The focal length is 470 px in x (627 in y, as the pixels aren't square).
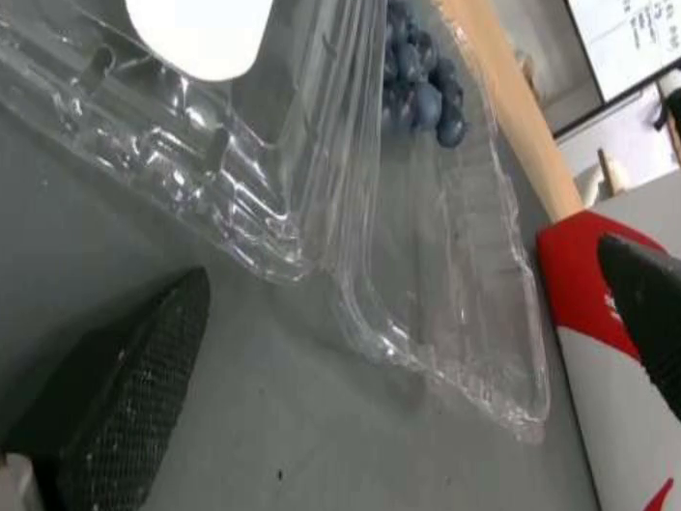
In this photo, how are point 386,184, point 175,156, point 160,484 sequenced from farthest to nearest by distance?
1. point 386,184
2. point 175,156
3. point 160,484

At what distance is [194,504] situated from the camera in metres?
0.109

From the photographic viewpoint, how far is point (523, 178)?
470mm

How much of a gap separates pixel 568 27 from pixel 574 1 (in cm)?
47.5

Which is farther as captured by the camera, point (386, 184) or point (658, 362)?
point (386, 184)

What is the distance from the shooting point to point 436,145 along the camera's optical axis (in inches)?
11.34

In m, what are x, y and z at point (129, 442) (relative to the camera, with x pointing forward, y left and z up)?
(0.085, 0.038, -0.025)

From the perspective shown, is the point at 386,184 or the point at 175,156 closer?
the point at 175,156

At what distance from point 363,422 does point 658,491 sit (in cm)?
28.7

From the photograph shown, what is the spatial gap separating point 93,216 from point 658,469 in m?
0.383

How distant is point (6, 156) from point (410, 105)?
16.6 cm

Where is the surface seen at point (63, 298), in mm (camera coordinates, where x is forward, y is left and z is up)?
(98, 58, -7)

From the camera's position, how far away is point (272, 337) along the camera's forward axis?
0.464ft

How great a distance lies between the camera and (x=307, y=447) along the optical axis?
0.463ft

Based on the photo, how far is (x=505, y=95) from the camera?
53.4 cm

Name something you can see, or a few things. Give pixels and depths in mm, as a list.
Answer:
- lid (186,47): 117 mm
- blueberries (422,91): 225 mm

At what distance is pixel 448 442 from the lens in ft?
0.684

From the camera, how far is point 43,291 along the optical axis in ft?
0.313
